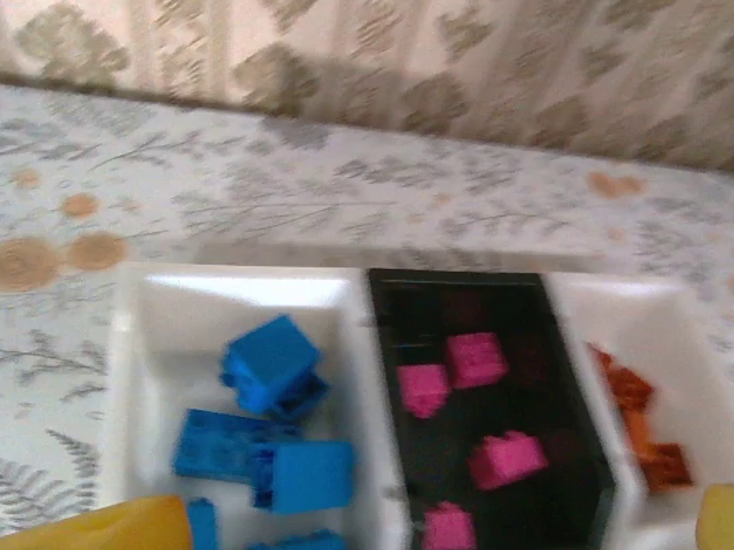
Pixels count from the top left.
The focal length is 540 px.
Question: If the white tray located at (173, 314) were pushed directly toward the centre of the photo, which way would it move in the image, right or left? Format: JSON
Answer: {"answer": "right"}

Question: Is the white tray located at (173, 314) closer to the image's left edge than to its right edge? Format: JSON
Answer: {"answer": "yes"}

